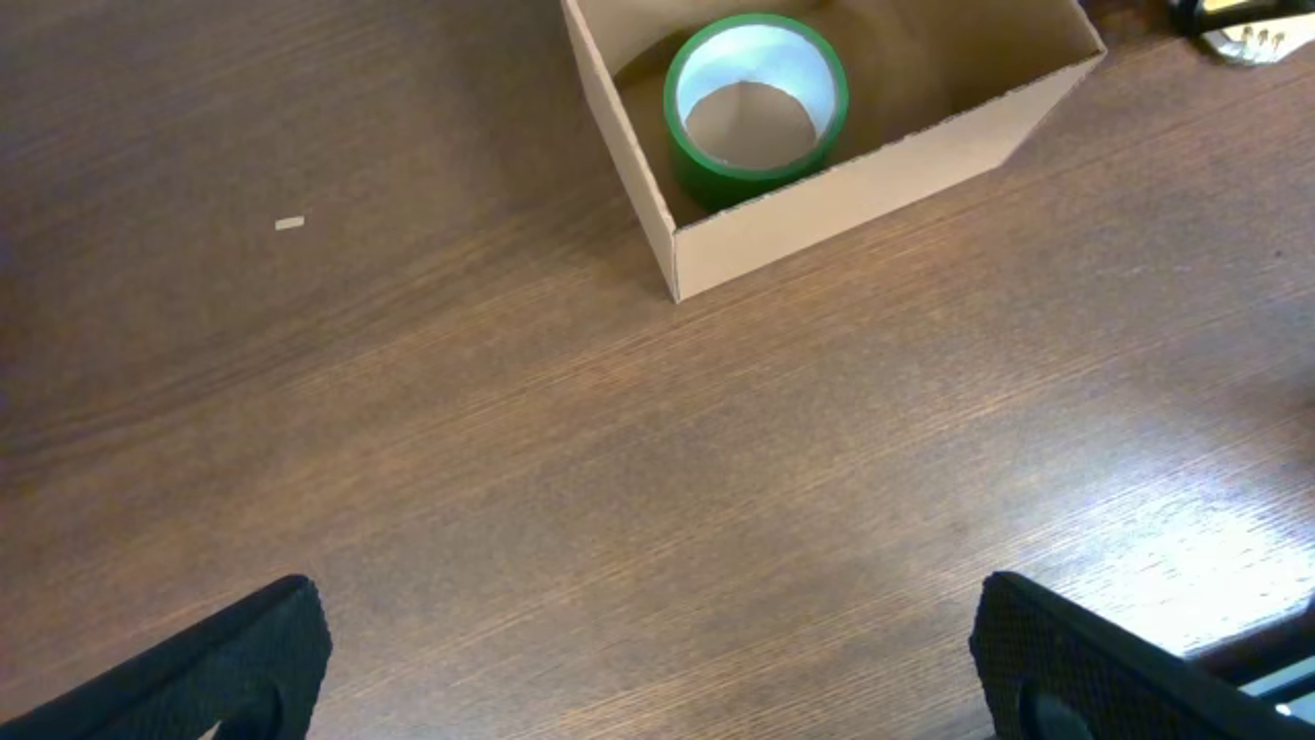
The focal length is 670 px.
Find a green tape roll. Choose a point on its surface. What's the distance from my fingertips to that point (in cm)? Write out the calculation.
Where the fingertips would meet: at (653, 608), depth ≈ 9.5 cm
Green tape roll: at (755, 48), depth ≈ 34.6 cm
Ahead = object depth - fingertip depth = 34.6 - 9.5 = 25.1 cm
Right of the fingertips ≈ 5.0 cm
Down from the fingertips ≈ -20.2 cm
Distance = √(ahead² + right² + down²) = √(25.1² + 5.0² + (-20.2)²) = 32.6 cm
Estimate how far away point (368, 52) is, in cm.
39.8
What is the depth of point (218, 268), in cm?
38.1
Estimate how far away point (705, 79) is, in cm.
36.2
